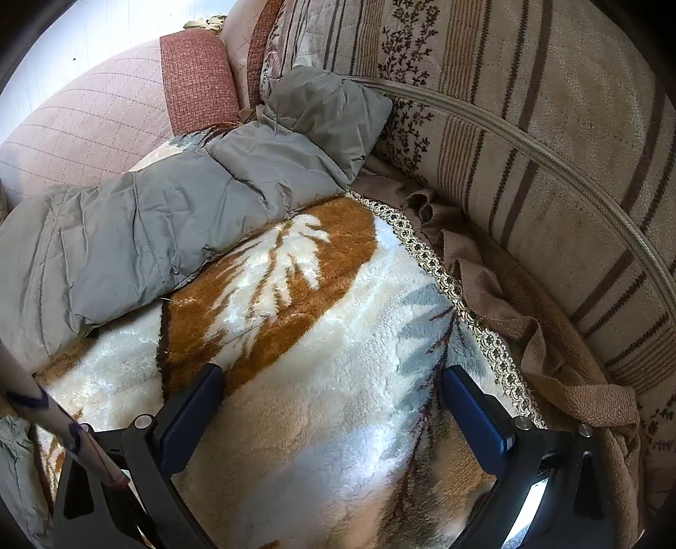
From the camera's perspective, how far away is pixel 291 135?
0.657 ft

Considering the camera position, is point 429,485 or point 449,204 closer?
point 429,485

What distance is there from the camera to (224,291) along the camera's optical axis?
0.448 ft

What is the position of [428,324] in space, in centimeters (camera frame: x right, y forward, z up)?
(5.1, 13.3, -1.8)

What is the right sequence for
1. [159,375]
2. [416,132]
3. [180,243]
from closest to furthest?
[159,375] → [180,243] → [416,132]

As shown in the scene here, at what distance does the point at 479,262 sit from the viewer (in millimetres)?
154

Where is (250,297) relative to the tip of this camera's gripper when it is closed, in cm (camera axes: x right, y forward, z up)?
(-4.6, 0.6, 3.3)

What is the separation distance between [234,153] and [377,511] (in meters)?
0.24

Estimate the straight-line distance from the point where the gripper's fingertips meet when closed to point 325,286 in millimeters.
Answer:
42

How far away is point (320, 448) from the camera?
0.318ft

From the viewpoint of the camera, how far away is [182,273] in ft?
0.43

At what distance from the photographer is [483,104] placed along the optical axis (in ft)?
0.36

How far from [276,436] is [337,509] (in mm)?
43

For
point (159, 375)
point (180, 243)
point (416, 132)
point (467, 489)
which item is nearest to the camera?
point (467, 489)

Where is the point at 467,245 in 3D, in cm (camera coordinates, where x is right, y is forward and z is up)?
(9.2, 16.0, 3.2)

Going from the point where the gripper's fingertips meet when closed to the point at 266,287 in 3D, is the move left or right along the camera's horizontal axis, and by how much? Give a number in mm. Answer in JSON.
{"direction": "left", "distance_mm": 38}

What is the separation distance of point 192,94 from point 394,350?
15.46 inches

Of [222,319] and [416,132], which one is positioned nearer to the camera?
[222,319]

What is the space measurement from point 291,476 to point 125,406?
0.311 ft

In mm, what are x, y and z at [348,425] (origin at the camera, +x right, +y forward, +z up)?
(6, 103, -58)

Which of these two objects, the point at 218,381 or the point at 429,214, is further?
the point at 429,214

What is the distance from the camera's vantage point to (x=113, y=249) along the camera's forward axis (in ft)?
0.35

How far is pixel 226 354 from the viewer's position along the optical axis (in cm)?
11.9

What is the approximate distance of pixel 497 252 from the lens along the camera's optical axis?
152 mm

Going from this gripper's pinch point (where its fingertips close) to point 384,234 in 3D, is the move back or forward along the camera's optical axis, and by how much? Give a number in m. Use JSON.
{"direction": "forward", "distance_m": 0.039}

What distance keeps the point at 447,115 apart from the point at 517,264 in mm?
113

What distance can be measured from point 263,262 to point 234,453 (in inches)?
4.09
